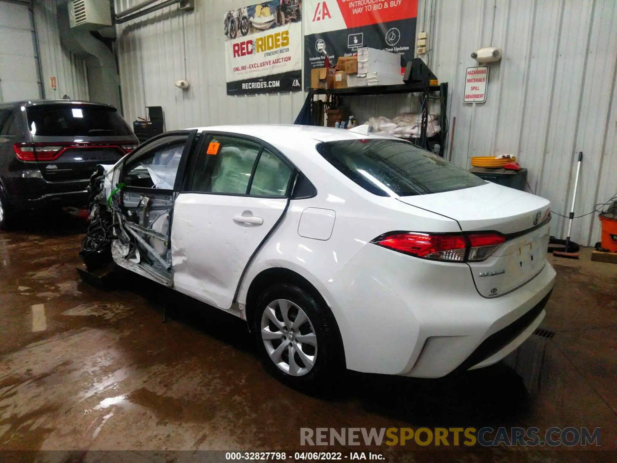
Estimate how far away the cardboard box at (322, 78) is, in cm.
571.7
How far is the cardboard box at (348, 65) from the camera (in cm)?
534.8
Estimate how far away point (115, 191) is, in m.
3.508
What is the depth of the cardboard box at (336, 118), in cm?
602.7
